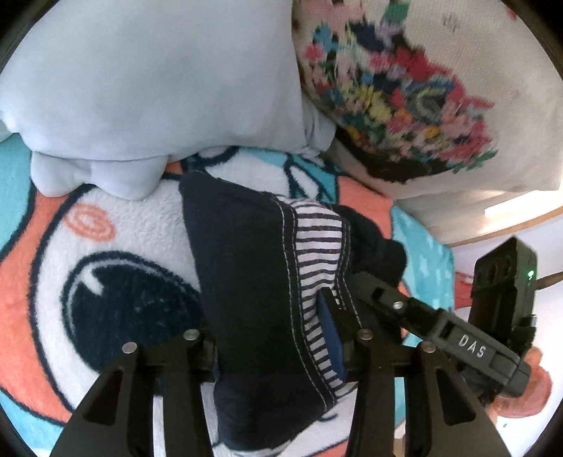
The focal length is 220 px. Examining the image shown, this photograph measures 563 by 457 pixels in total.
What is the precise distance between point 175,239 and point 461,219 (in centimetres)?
63.9

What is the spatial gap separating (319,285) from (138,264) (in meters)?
0.106

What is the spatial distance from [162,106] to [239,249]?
7.8cm

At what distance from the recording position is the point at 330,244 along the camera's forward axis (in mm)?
120

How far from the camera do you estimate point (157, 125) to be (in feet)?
0.285

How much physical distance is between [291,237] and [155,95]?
0.309 ft

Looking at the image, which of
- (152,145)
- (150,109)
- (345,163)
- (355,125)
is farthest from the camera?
(345,163)

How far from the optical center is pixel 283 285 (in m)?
0.099

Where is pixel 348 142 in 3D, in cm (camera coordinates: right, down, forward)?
(6.3, -8.5, 17.8)

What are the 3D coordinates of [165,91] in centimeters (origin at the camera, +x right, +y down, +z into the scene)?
(-5.0, -6.4, 7.0)

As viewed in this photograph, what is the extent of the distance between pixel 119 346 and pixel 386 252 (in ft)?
0.605

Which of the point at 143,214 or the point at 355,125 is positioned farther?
the point at 355,125

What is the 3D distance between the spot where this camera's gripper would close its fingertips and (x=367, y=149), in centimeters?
13.7

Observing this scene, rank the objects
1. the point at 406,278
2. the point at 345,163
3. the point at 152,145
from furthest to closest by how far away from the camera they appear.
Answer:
the point at 406,278
the point at 345,163
the point at 152,145

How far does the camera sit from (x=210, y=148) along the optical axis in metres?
0.153

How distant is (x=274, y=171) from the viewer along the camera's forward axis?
7.24 inches

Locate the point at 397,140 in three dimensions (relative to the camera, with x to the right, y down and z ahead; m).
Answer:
(0.088, -0.071, 0.133)

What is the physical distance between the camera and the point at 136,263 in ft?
0.356

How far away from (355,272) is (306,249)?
0.046 m

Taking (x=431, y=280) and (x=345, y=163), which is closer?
(x=345, y=163)

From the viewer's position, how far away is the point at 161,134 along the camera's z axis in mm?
95

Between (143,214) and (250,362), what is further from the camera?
(143,214)

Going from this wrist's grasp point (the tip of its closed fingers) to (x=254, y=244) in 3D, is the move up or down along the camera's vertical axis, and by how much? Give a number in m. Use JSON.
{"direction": "up", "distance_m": 0.031}

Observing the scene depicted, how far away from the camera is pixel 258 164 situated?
17.5cm

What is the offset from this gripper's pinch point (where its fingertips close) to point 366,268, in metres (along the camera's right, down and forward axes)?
(0.059, -0.012, 0.005)

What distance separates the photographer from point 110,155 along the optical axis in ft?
0.291

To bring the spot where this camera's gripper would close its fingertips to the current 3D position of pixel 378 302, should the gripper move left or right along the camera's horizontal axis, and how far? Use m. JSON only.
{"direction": "right", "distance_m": 0.062}
